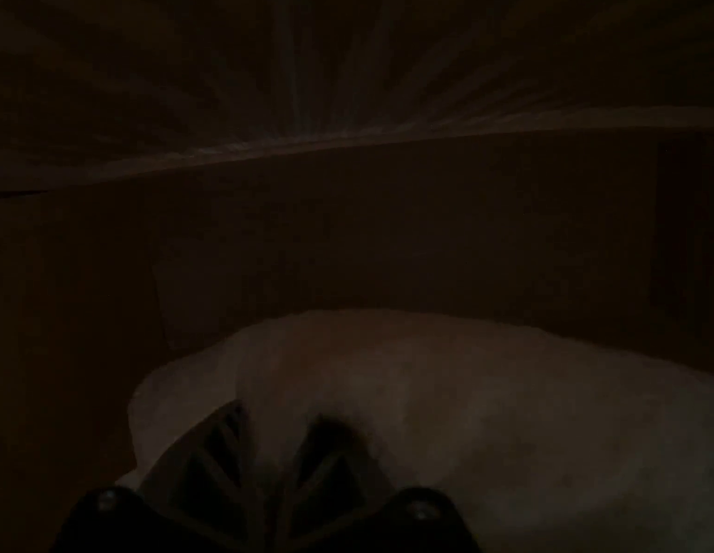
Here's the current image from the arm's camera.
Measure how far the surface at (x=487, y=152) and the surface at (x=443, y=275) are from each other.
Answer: It comes to 0.085 m.
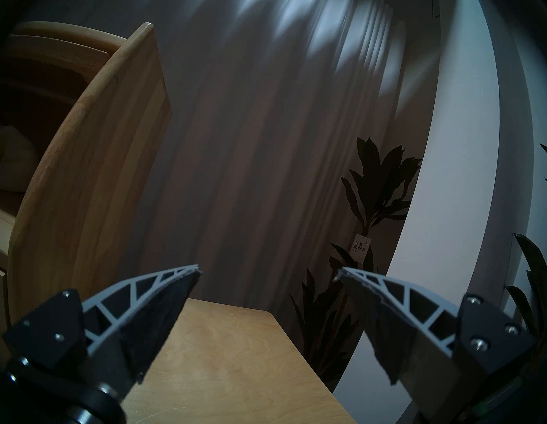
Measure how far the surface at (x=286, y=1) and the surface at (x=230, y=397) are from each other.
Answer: It comes to 1.762 m.
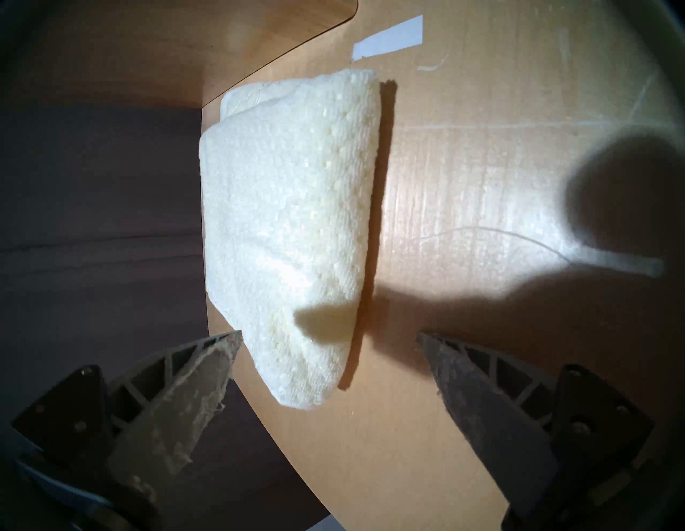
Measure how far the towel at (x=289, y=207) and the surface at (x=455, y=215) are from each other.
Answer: It comes to 0.079 m.
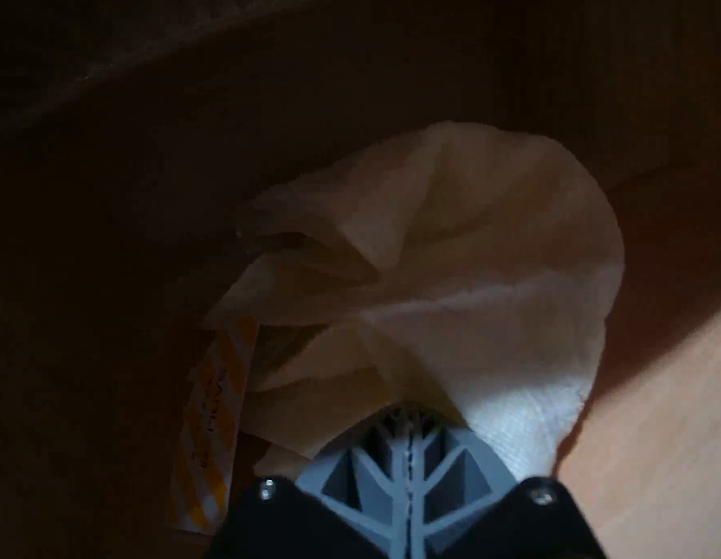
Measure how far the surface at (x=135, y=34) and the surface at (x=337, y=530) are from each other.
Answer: It comes to 0.179 m.
